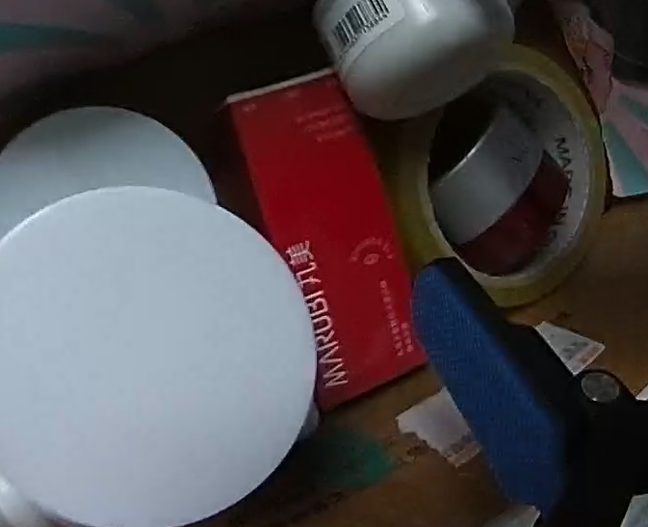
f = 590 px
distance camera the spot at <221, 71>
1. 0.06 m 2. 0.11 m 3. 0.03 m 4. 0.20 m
4
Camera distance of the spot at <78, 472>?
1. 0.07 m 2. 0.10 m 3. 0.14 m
2
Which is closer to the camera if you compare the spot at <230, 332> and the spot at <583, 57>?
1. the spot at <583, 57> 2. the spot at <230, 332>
2
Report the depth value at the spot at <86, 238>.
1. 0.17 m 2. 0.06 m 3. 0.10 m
3
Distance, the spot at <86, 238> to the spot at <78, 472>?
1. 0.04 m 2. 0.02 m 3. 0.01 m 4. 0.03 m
1
